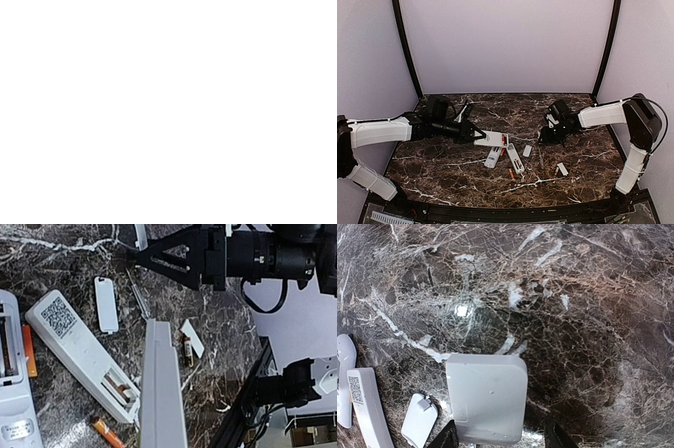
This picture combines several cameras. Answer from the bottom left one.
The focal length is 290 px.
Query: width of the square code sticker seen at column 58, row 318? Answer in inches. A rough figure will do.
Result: 1 inch.
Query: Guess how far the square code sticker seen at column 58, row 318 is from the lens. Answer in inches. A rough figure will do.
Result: 9 inches.
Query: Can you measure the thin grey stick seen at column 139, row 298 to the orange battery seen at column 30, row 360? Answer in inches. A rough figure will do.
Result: 7 inches.
